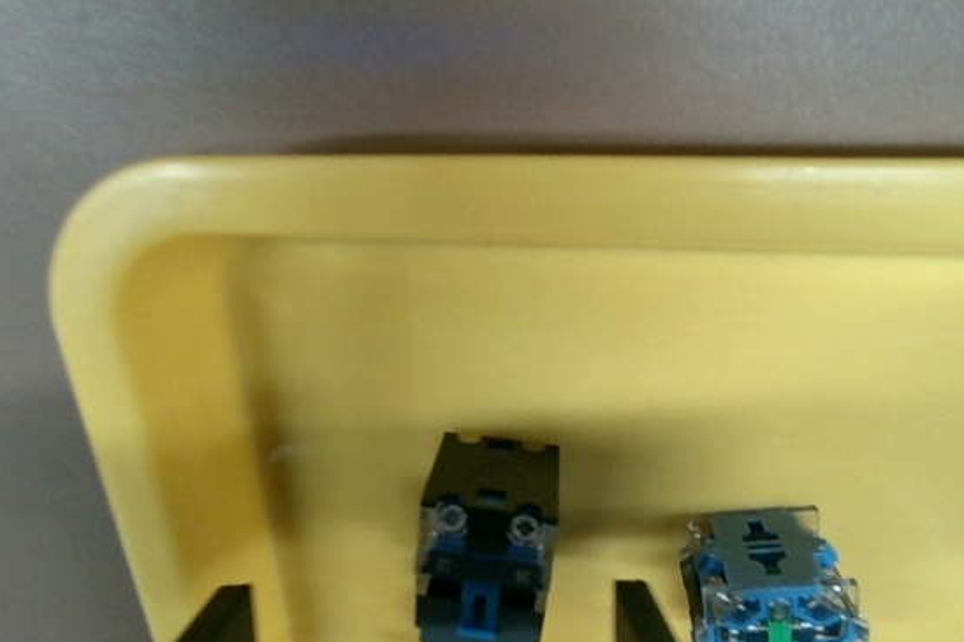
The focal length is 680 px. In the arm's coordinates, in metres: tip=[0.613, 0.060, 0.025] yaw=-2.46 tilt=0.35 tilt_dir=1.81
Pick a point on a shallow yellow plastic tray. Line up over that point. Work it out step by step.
Shallow yellow plastic tray: at (178, 386)
Spot straight below the gripper: (434, 600)
Offset right in the image: about -0.061 m
Offset up in the image: about 0.050 m
Image right, in the arm's axes = (cos(yaw), sin(yaw)) = (cos(-2.46), sin(-2.46)) = (-0.777, -0.630)
Image up, in the arm's axes = (-sin(yaw), cos(yaw)) = (0.630, -0.777)
Move = offset right * image right + offset up * image up = -0.061 * (-0.777, -0.630) + 0.050 * (0.630, -0.777) = (0.079, 0.000) m
Target = tip + move = (0.613, 0.060) + (0.079, 0.000) = (0.692, 0.060) m
Length of the move = sqrt(0.079^2 + 0.000^2) = 0.079 m
Lined up to begin with (within 0.02 m)? 0.079 >= 0.02, so no
